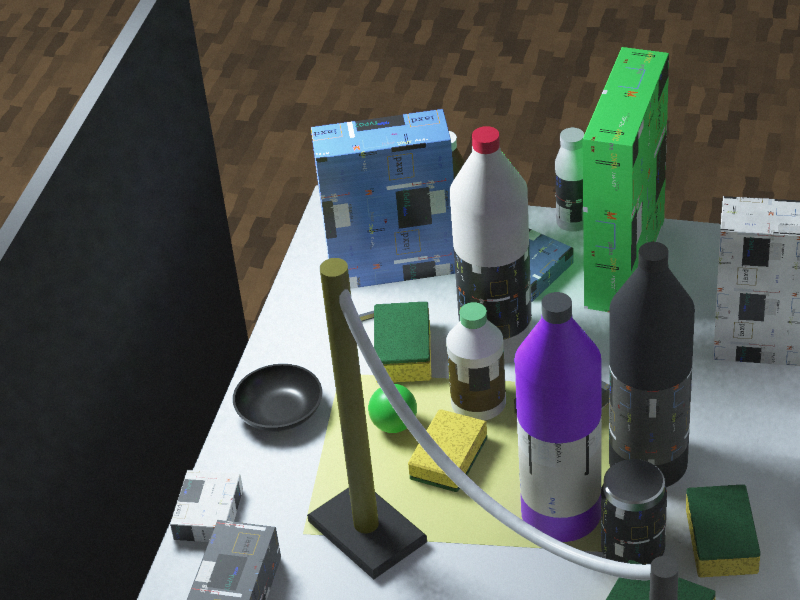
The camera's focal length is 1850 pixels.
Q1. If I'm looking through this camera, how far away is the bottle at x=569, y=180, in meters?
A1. The depth is 2.34 metres.

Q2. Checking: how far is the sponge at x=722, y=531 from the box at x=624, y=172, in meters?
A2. 0.43 metres or so.

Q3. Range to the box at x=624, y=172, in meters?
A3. 2.12 metres.

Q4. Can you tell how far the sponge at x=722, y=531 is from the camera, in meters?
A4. About 1.96 metres.

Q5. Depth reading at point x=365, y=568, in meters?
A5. The camera is 1.99 metres from point x=365, y=568.

